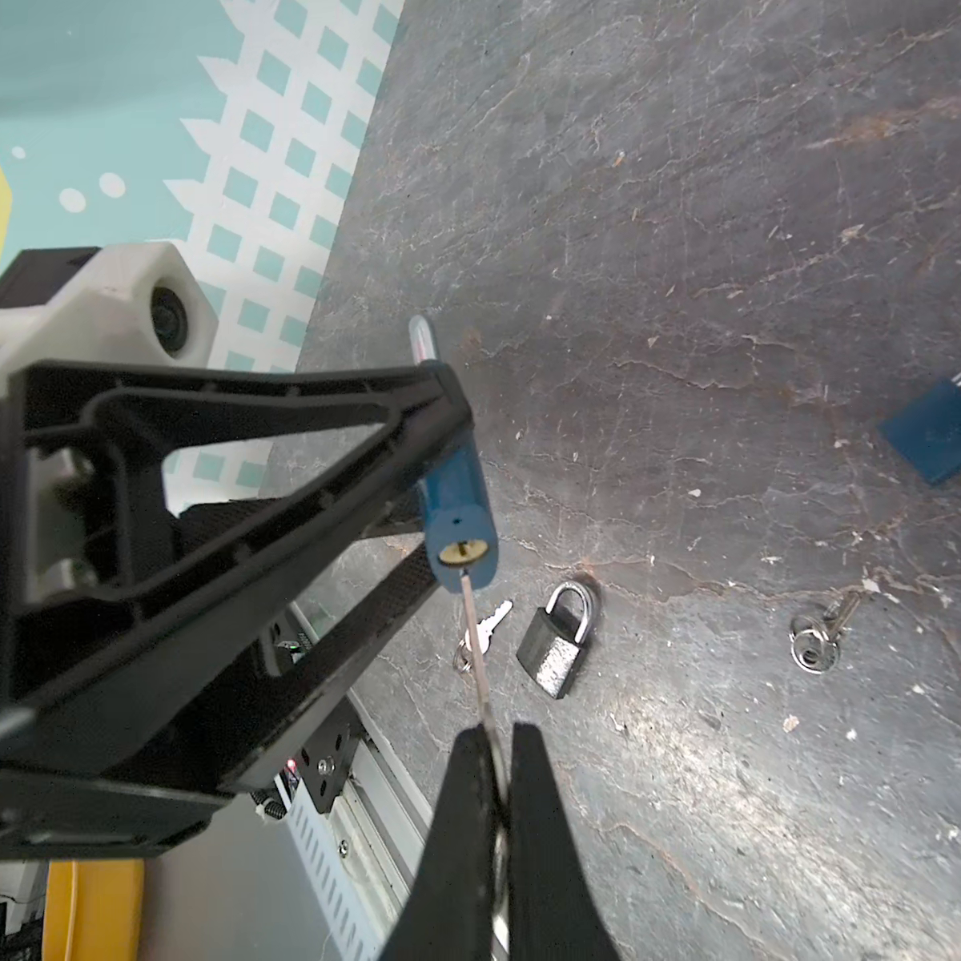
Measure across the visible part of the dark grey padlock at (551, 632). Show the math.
True size ~ 3.0 cm
Edge pixels: (531, 622), (586, 650)
Apparent size = sqrt((586 - 531)**2 + (650 - 622)**2) = 62 px
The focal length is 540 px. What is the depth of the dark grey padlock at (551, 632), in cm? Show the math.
Distance = focal length * true size / apparent size = 540 * 3.0 / 62 = 26.1 cm
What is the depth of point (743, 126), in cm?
25.3
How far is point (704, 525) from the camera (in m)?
0.232
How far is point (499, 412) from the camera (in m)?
0.342
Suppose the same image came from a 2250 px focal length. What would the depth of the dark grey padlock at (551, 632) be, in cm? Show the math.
Distance = focal length * true size / apparent size = 2250 * 3.0 / 62 = 108.9 cm
